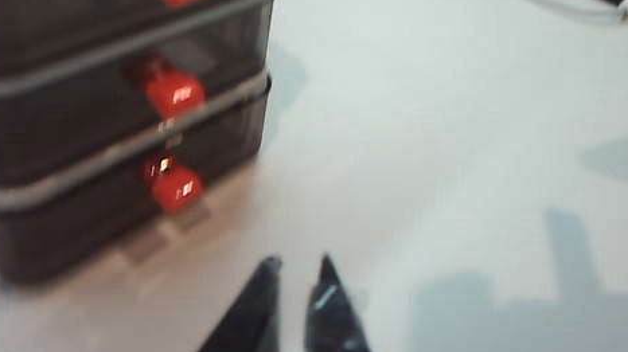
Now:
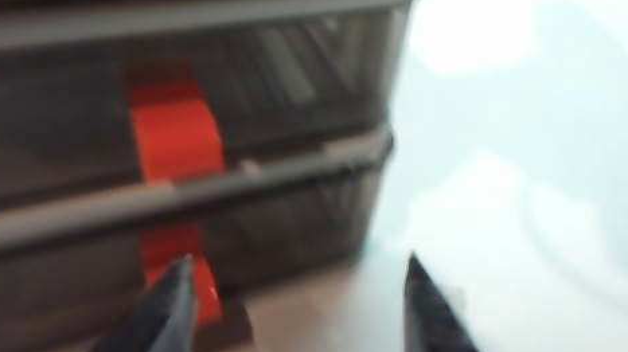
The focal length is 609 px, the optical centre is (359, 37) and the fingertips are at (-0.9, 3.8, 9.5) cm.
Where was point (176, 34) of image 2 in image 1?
[169, 38]
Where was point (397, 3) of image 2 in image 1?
out of view
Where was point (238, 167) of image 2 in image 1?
[196, 108]
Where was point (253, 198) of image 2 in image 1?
[203, 126]
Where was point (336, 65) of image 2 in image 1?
[225, 40]
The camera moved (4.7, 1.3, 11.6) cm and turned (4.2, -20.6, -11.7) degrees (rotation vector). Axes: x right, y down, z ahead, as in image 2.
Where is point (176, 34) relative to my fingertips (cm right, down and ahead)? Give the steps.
In image 1: (169, 38)
Lens distortion: small
Without the rotation = (169, 38) rotated by (-4.2, 20.6, 11.7) degrees = (391, 67)
Disparity in x = 391 − 176 = 215 px
Pixels from centre = 391 − 359 = 32 px
Depth = (focal length × move right − pixels from centre × move ahead) ÷ disparity = (609 × 4.7 − 32 × 11.6) ÷ 215 = (2862.3 − 371.2) ÷ 215 = 2491.1 ÷ 215 = 11.6 cm
Right of the camera = (x − centre x) × depth ÷ focal length = (176 − 359) × 11.6 ÷ 609 = -3.5 cm
Down from the camera = (y − centre y) × depth ÷ focal length = (34 − 37) × 11.6 ÷ 609 = -0.1 cm
Offset = (right, down, depth) − fingertips = (-3.5, -0.1, 11.6) − (-0.9, 3.8, 9.5) = (-2.6, -3.9, 2.1) cm
If I closed now, would that point be between the fingertips? no
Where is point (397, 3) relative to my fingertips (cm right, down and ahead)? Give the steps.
In image 1: out of view, so can't triangulate
Depth by eye ≈ 14.0 cm
Right of the camera = (x − centre x) × depth ÷ focal length = (397 − 359) × 14.0 ÷ 609 = 0.9 cm
Down from the camera = (y − centre y) × depth ÷ focal length = (3 − 37) × 14.0 ÷ 609 = -0.8 cm
Offset = (right, down, depth) − fingertips = (0.9, -0.8, 14.0) − (-0.9, 3.8, 9.5) = (1.8, -4.6, 4.5) cm
If I closed now, would that point be between the fingertips? no
